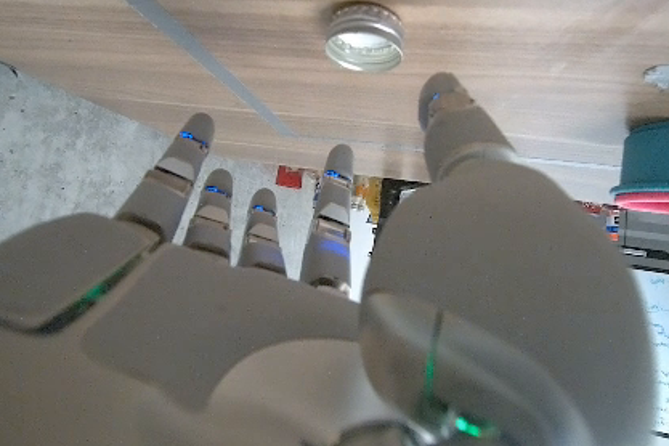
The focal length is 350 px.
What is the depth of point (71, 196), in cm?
41.1
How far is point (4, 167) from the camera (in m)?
0.339
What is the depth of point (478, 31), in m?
0.170
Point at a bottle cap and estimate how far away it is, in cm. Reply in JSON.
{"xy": [364, 36], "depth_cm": 16.4}
